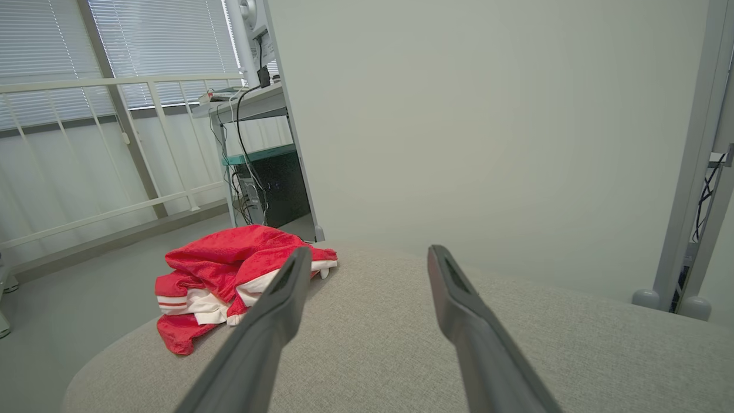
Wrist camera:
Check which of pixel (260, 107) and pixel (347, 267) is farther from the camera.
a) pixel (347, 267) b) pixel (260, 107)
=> b)
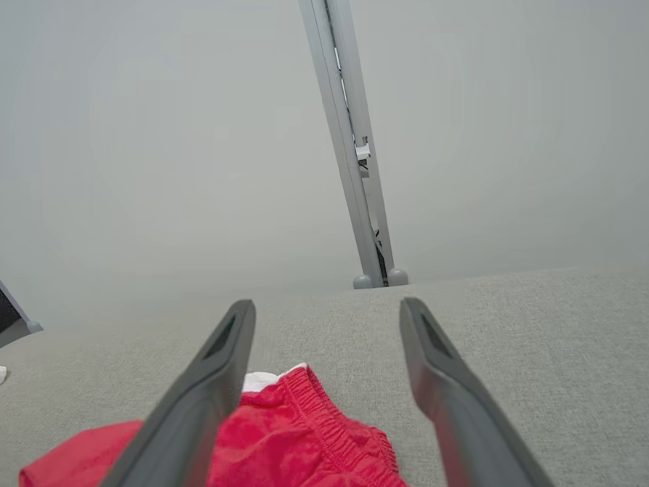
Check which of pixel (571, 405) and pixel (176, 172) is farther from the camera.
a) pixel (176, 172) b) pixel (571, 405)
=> a)
